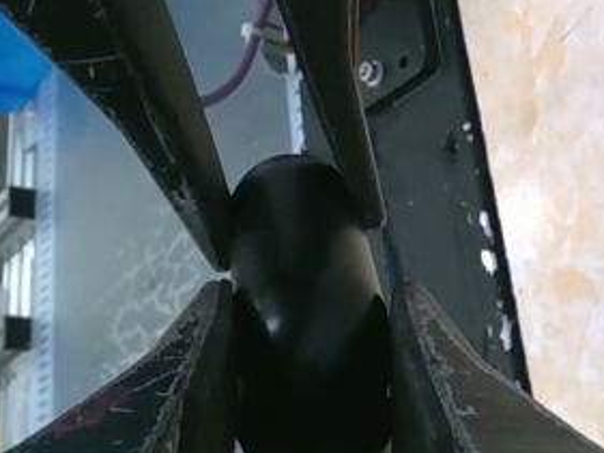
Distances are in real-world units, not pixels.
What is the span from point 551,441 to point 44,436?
4.7cm

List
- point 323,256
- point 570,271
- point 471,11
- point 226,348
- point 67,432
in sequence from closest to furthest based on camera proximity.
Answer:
point 67,432
point 226,348
point 323,256
point 570,271
point 471,11

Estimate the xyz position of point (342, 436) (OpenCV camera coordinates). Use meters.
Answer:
(0.006, 0.030, 0.134)

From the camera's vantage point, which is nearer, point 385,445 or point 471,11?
point 385,445

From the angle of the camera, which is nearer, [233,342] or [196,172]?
[233,342]

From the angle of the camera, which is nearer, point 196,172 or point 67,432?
point 67,432

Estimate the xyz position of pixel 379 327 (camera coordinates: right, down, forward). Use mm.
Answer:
(12, 15, 139)

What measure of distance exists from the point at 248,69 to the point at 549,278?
0.26 metres

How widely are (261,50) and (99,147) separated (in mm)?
232

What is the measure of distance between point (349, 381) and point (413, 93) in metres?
0.33

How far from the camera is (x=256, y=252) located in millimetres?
148

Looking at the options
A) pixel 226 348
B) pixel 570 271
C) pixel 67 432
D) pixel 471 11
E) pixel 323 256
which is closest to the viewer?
pixel 67 432

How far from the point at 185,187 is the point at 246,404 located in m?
0.04

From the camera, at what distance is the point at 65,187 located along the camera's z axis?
799 millimetres

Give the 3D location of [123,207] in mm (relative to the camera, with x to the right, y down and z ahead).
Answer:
(-131, -15, 694)

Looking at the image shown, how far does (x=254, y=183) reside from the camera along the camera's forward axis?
0.527ft

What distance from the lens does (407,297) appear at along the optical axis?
0.13 metres

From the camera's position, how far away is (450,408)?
0.304 feet

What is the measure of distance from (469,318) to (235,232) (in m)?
0.26

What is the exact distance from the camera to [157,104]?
0.462 feet

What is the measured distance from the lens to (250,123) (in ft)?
1.86

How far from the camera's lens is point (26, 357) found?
816 millimetres

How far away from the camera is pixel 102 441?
85 mm
